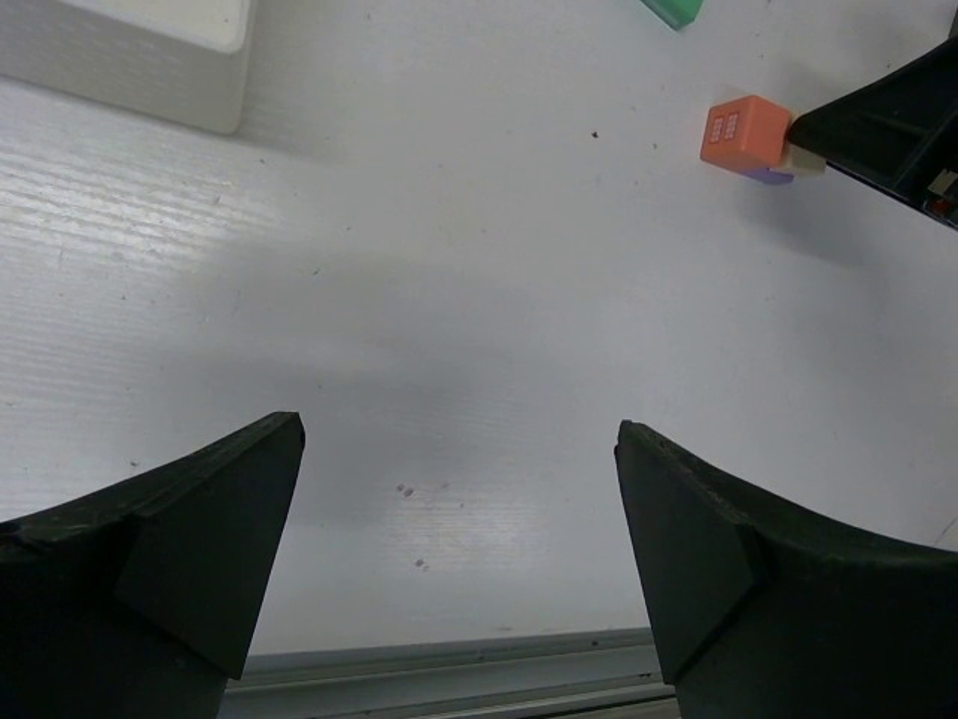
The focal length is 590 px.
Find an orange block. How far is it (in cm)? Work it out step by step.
Pixel: (746, 128)
Endpoints: (707, 125), (785, 143)
Size in the image = √((785 − 707)² + (143 − 125)²) = 80 px
Actual size ≈ 4.1 cm
Distance from the camera = focal length × actual size ÷ size in the image = 590 × 4.1 ÷ 80 = 30.2 cm
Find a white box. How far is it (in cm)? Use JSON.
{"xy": [165, 59], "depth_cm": 15.6}
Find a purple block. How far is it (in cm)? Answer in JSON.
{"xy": [767, 176], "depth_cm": 33.4}
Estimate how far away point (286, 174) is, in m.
0.244
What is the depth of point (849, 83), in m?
0.363
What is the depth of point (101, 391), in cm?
22.9
